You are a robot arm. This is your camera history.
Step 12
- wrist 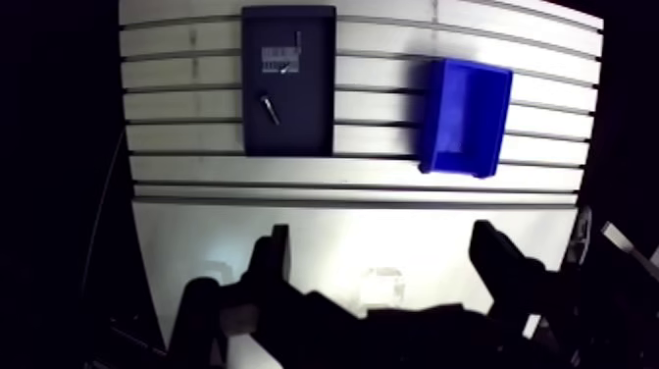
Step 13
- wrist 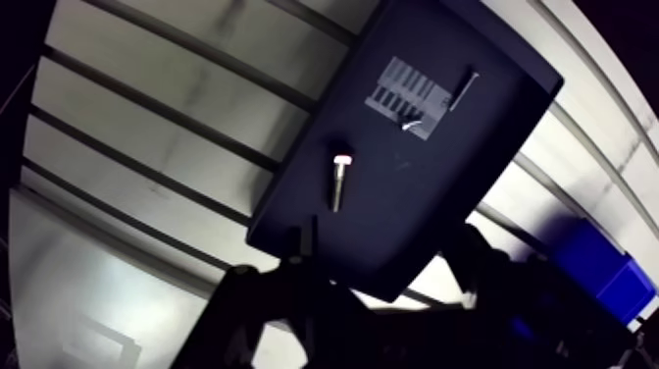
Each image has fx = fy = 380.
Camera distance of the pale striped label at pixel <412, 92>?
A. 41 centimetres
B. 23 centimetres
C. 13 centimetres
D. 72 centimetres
B. 23 centimetres

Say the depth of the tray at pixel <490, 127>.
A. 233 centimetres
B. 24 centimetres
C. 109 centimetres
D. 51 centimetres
B. 24 centimetres

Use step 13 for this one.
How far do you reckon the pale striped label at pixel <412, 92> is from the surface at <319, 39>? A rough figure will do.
7 centimetres

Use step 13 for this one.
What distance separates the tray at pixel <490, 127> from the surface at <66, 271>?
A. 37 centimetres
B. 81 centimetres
A. 37 centimetres

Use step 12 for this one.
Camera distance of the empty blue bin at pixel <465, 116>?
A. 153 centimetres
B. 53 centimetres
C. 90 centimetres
B. 53 centimetres

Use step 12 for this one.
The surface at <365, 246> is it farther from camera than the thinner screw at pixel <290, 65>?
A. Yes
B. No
A. Yes

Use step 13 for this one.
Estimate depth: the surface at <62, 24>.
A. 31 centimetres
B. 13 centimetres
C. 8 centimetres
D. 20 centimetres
D. 20 centimetres

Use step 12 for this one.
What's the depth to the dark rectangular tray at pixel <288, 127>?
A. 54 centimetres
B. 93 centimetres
A. 54 centimetres

